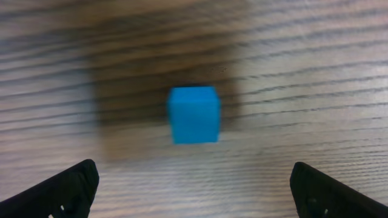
<question>Quick check: the blue cube seen at [194, 115] wider than 1 centimeter?</question>
<answer>Yes</answer>
<question>Could you estimate how far the blue cube seen at [194, 115] is from the camera?</question>
<answer>~10.5 centimeters</answer>
